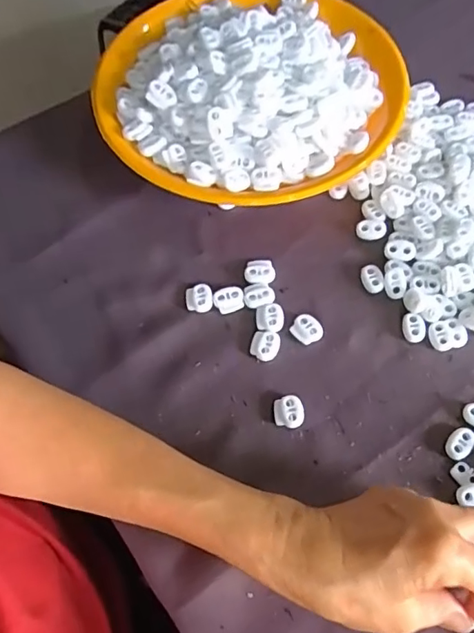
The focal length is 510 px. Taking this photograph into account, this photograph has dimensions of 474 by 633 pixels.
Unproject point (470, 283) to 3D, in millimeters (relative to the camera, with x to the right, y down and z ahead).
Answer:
(168, -22, 363)

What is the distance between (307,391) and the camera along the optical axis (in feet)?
1.114

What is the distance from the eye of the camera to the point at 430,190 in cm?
40.6

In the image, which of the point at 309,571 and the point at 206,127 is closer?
the point at 309,571

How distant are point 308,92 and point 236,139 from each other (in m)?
0.069

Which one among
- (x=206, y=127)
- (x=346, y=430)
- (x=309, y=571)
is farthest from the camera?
(x=206, y=127)

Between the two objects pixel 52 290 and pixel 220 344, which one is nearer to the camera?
pixel 220 344

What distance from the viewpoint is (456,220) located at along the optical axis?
388 mm

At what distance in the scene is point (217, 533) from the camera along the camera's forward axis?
0.760 feet

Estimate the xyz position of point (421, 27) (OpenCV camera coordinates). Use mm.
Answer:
(185, -278, 545)

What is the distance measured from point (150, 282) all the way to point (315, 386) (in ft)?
0.482

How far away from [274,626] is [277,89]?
371mm

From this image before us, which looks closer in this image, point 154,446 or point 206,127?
point 154,446

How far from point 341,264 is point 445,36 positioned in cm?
30.6

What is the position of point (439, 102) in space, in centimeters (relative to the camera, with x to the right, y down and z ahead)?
(18.0, -18.2, 47.2)

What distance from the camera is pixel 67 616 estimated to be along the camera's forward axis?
294 millimetres

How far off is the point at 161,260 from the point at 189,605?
0.246m

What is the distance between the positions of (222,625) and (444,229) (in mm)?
313

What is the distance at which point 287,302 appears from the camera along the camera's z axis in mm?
376

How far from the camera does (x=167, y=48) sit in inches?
17.57

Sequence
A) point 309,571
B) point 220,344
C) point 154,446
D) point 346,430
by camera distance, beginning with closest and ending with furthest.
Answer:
1. point 309,571
2. point 154,446
3. point 346,430
4. point 220,344

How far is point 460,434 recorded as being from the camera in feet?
1.018

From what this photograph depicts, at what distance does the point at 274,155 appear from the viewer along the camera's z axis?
0.391 metres
